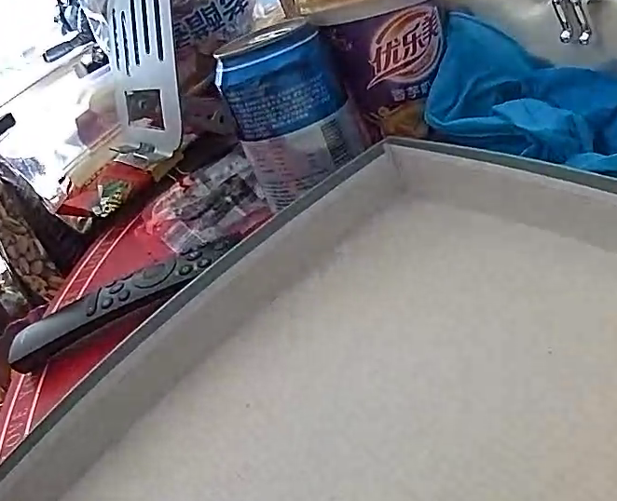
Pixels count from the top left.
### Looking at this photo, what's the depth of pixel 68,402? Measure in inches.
8.9 in

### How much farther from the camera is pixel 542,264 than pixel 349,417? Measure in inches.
1.2 in

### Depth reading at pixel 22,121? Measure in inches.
23.6 in

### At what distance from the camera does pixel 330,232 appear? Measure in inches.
11.4 in

